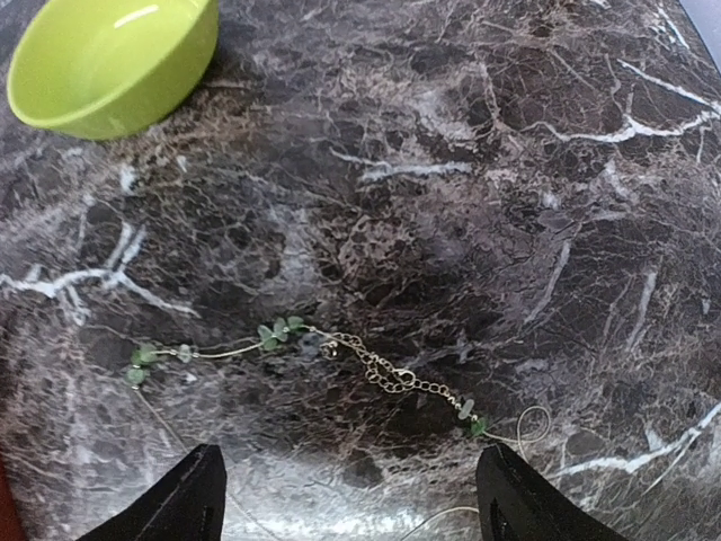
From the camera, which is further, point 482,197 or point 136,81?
point 482,197

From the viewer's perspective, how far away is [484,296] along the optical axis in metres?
0.149

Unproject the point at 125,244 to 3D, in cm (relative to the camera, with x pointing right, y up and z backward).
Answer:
(-10.3, 1.3, -15.7)

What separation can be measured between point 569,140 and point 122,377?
23.5 cm

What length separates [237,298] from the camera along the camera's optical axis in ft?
0.497

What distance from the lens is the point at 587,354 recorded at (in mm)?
143

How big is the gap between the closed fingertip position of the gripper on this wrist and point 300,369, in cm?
5.8

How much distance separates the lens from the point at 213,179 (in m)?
0.160

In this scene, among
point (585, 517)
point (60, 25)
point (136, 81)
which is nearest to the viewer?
point (585, 517)

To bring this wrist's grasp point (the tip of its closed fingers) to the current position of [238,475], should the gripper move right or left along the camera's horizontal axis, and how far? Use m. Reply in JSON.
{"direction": "left", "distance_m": 0.047}

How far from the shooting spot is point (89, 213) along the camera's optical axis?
16.0 cm

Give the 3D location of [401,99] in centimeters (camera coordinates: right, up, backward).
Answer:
(2.3, 7.8, -16.4)

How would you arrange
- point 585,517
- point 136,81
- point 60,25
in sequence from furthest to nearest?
point 60,25, point 136,81, point 585,517

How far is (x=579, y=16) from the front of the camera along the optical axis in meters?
0.172

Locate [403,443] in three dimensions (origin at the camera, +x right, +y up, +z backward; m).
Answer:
(0.021, -0.068, -0.141)

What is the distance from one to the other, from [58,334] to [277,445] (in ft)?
0.399

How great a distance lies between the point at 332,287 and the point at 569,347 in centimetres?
10.4

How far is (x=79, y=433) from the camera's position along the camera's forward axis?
0.471 ft

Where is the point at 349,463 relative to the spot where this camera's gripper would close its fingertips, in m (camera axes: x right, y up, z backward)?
(0.000, -0.024, -0.047)

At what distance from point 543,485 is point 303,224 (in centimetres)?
12.5

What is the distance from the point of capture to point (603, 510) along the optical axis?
0.131 m

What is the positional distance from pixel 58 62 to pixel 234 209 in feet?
0.443

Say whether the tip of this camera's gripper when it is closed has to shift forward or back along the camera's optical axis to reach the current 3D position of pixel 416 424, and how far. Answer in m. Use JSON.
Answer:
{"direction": "forward", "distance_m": 0.048}

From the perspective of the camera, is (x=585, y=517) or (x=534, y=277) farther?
(x=534, y=277)

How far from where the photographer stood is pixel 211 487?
0.088 m

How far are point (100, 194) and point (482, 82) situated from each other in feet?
0.639
